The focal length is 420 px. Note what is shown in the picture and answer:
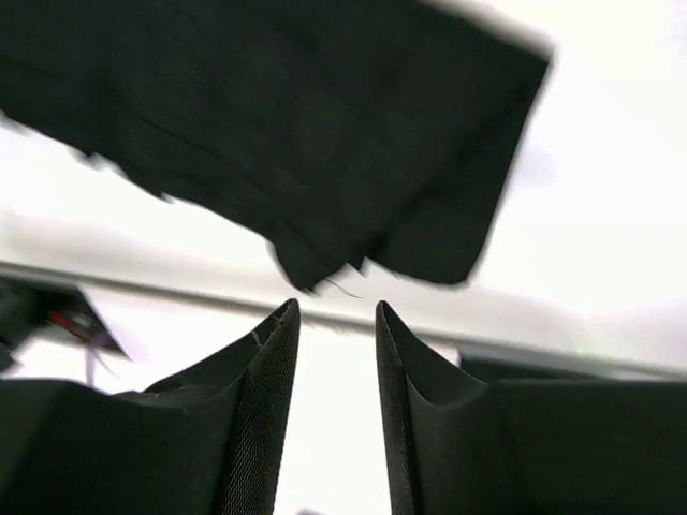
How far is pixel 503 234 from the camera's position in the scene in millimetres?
285

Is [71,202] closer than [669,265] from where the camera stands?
No

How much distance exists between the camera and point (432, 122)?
23.8cm

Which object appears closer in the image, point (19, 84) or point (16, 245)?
point (19, 84)

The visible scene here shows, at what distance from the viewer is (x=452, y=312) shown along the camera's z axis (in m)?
0.341

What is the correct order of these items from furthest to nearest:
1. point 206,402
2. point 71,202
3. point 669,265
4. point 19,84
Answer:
1. point 71,202
2. point 19,84
3. point 669,265
4. point 206,402

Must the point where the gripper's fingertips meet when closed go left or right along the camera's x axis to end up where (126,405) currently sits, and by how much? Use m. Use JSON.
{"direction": "left", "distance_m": 0.017}

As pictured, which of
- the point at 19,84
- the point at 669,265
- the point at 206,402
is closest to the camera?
the point at 206,402

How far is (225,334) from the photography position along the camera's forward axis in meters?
0.442

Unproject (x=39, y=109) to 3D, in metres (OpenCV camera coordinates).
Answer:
(-0.243, -0.112, 0.322)

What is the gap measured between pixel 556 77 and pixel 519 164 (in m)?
0.052

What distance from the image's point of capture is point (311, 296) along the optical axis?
1.237ft

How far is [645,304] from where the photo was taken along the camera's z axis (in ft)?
0.936

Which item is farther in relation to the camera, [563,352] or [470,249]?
[563,352]

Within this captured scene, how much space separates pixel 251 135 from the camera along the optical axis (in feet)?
0.916

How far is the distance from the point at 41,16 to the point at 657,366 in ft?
1.593

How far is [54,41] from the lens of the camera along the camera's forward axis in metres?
0.265

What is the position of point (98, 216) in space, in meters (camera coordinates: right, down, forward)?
(-0.241, -0.036, 0.395)

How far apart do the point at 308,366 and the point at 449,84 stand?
0.310 metres

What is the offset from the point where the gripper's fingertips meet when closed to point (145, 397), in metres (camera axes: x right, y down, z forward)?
(-0.026, 0.003, -0.084)

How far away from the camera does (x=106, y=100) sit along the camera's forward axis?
0.948 ft

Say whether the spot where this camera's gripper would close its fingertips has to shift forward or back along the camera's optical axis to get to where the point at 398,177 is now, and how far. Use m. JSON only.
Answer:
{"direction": "forward", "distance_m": 0.109}

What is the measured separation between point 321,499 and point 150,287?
437 mm

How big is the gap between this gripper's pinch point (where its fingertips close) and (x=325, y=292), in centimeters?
22.0

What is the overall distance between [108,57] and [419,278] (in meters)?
0.252

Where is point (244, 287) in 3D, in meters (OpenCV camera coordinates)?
(-0.102, 0.031, 0.396)

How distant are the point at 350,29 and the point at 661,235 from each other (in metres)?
0.220
